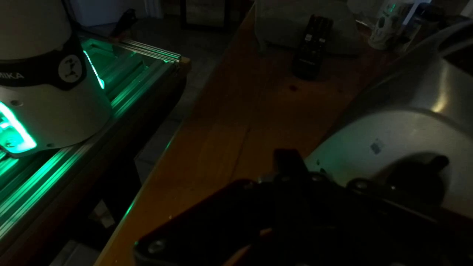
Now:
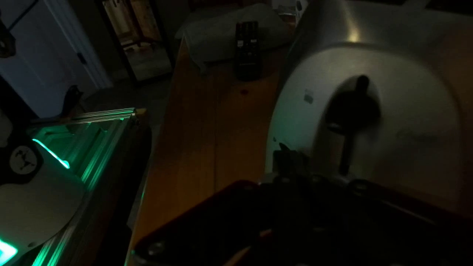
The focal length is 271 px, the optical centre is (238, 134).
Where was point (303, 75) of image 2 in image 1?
[381, 124]
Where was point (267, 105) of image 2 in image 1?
[310, 111]
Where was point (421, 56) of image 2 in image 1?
out of view
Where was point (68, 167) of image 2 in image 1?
[103, 87]
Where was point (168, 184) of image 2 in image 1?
[192, 148]
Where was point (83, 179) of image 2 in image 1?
[113, 104]
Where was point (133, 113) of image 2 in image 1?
[178, 59]
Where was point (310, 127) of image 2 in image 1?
[362, 172]
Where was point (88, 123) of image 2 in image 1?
[133, 52]
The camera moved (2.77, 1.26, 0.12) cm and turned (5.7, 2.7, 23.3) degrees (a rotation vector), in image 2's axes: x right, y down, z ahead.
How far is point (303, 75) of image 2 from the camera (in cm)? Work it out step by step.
Same point in image 1: (381, 124)
Lens distortion: small
Without the rotation = (381, 124) rotated by (-5.7, -2.7, -23.3) degrees = (355, 99)
Disparity in x = 355 - 303 = 52 px
Pixels from centre = 355 - 238 = 117 px
Depth = (focal length * move right - pixels from centre * move ahead) / disparity = (271 * 2.77 - 117 * 0.12) / 52 = (750.67 - 14.04) / 52 = 736.63 / 52 = 14.2 cm
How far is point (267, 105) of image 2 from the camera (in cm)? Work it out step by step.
Same point in image 1: (310, 111)
Lens distortion: small
Without the rotation = (310, 111) rotated by (-5.7, -2.7, -23.3) degrees = (287, 114)
Disparity in x = 287 - 267 = 20 px
Pixels from centre = 287 - 238 = 49 px
Depth = (focal length * move right - pixels from centre * move ahead) / disparity = (271 * 2.77 - 49 * 0.12) / 20 = (750.67 - 5.88) / 20 = 744.79 / 20 = 37.2 cm
